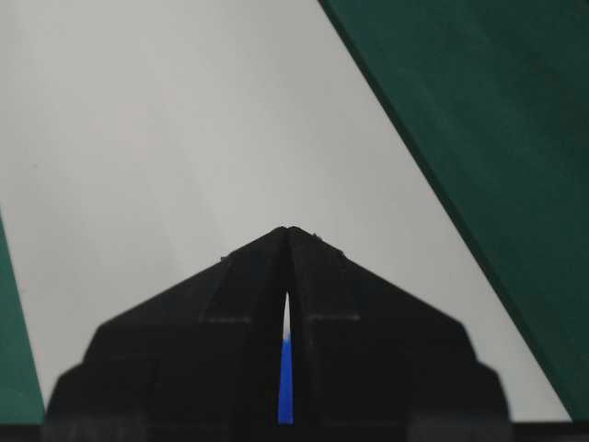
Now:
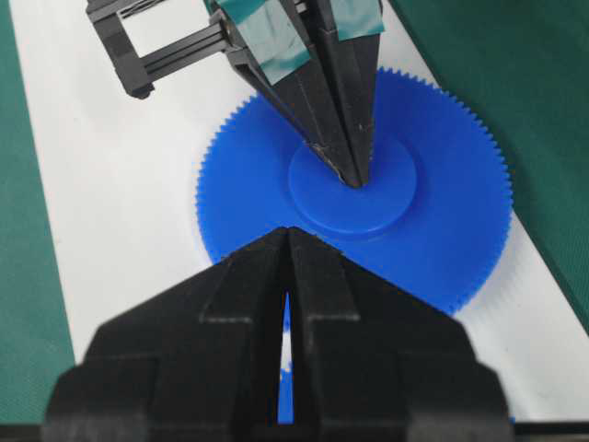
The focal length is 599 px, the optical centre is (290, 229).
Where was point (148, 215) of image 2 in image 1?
[117, 262]
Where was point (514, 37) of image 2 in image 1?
[462, 71]
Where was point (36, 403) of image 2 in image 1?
out of view
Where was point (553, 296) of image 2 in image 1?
[506, 327]
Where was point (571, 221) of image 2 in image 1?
[521, 250]
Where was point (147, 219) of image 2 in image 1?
[116, 267]
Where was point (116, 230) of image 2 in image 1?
[86, 279]
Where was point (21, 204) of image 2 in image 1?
out of view
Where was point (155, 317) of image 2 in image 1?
on the gripper
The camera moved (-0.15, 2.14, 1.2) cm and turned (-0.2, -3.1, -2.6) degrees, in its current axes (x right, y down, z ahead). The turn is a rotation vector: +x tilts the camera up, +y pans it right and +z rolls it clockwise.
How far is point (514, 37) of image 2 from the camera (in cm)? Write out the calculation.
Match in image 1: (462, 71)
Lens distortion: small
With the camera's turn undone = (462, 71) rotated by (0.2, 3.1, 2.6) degrees = (505, 75)
Parallax in y = 75 - 37 = 38 px
Pixels from centre = 75 - 229 = -154 px
Depth = (focal length * move down - pixels from centre * move ahead) / parallax = (599 * 2.14 - (-154) * 1.2) / 38 = (1281.86 - (-184.8)) / 38 = 1466.66 / 38 = 38.6 cm
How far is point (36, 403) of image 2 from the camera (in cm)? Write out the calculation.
Match in image 1: out of view, so can't triangulate
Depth ≈ 29.5 cm
